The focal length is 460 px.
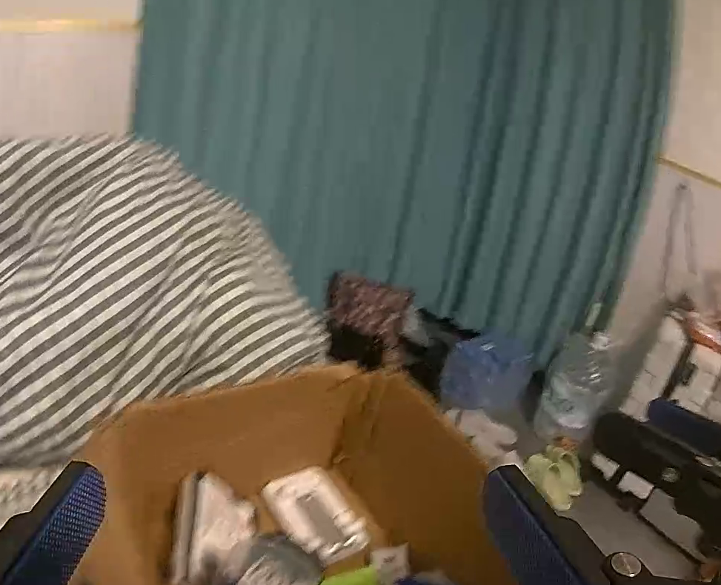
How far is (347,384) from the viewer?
0.415 metres

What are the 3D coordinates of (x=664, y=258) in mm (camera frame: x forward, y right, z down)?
(1513, 1206, -164)

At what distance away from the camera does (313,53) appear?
1457mm

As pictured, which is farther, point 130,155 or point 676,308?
point 676,308

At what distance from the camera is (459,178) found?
86.94 inches

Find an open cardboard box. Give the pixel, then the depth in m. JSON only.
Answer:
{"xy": [407, 423], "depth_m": 0.393}

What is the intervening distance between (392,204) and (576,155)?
87.5 centimetres

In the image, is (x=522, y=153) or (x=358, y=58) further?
(x=522, y=153)

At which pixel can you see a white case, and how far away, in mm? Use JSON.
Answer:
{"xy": [318, 515], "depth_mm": 390}

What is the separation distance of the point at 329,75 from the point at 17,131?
42.03 inches

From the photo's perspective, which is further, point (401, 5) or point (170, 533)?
point (401, 5)

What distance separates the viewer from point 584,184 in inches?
71.94

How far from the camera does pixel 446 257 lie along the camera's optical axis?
2384mm

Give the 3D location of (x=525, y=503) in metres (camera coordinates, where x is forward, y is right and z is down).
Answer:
(0.089, 0.038, 0.045)

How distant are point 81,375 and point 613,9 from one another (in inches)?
86.25

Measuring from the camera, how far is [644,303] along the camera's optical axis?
158.6 centimetres

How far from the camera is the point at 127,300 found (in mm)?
411

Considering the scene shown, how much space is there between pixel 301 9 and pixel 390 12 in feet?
1.381

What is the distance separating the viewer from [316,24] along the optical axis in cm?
140.7
